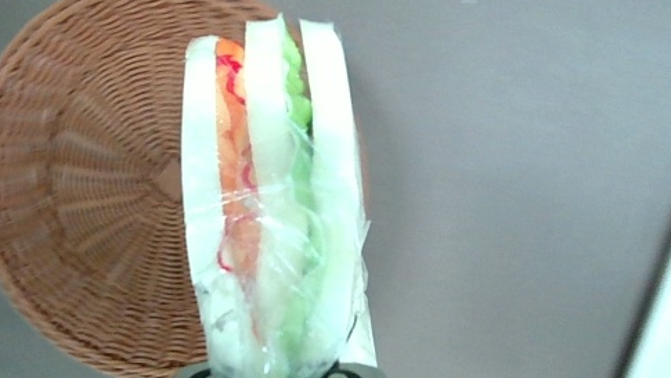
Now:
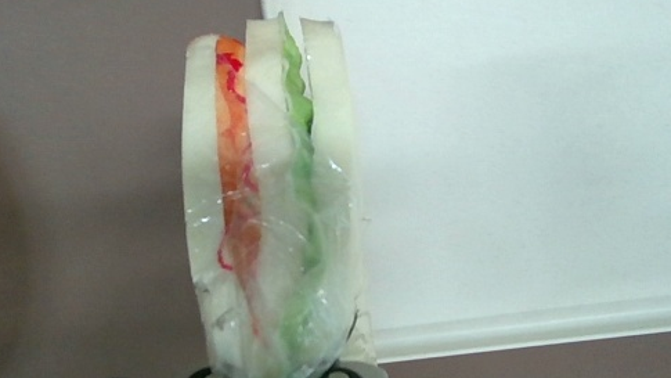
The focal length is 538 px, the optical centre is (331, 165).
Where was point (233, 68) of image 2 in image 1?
moved
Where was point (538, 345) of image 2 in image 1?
out of view
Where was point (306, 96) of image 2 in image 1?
moved
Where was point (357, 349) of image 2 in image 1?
moved
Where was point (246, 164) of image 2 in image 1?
moved
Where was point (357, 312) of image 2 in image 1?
moved
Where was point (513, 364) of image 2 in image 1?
out of view
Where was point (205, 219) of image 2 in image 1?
moved
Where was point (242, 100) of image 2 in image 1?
moved
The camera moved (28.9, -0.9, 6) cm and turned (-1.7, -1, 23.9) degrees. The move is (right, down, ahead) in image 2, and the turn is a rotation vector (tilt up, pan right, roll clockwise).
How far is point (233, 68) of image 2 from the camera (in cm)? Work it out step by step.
In image 1: it moved, so can't triangulate
Depth by eye ≈ 15.8 cm
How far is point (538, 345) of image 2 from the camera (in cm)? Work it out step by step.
In image 1: out of view, so can't triangulate
Depth by eye ≈ 35.1 cm
